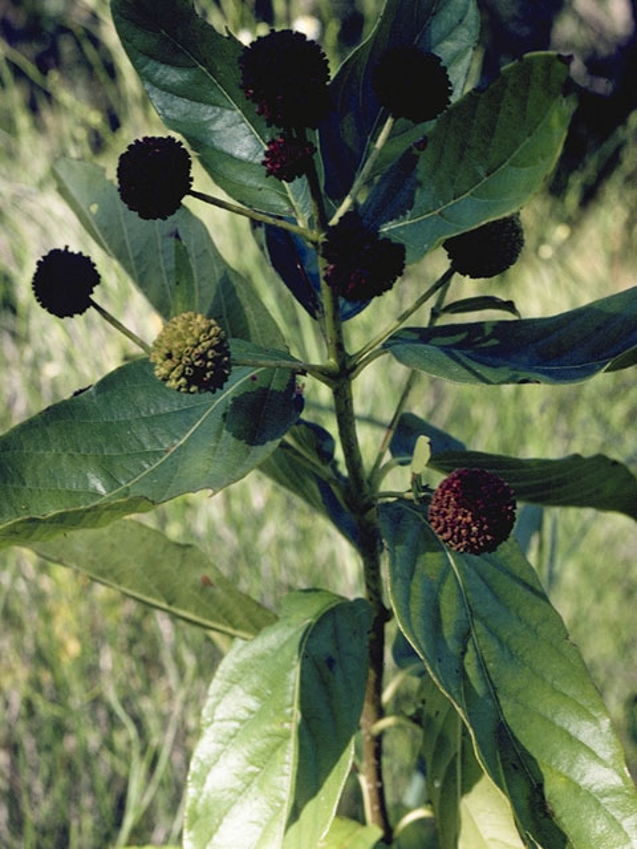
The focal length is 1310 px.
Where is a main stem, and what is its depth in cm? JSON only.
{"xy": [368, 535], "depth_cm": 33.0}
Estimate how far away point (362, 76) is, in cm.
29.1
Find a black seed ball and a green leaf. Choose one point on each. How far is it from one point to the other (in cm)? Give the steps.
Black seed ball: at (287, 78), depth ≈ 26.4 cm
Green leaf: at (159, 575), depth ≈ 35.8 cm
Gap across the image ≈ 11.7 cm
Depth gap = 35.8 − 26.4 = 9.4 cm
Straight-line distance = √(gap across the image² + depth gap²) = √(11.7² + 9.4²) = 15.0 cm
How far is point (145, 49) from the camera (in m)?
0.286
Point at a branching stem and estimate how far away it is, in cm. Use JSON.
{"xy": [256, 215], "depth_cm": 27.4}
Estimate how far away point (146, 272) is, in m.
0.344
